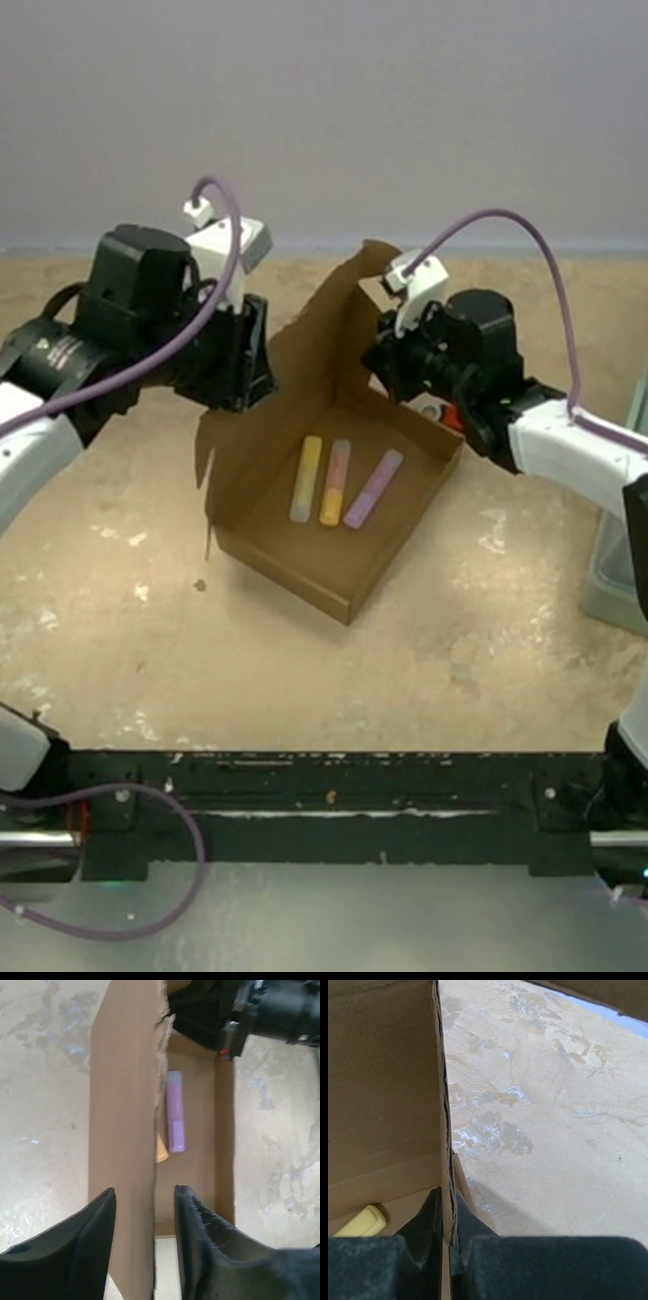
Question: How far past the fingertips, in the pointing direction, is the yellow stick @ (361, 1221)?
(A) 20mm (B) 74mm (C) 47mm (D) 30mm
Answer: (C)

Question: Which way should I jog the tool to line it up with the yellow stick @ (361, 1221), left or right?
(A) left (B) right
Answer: (A)

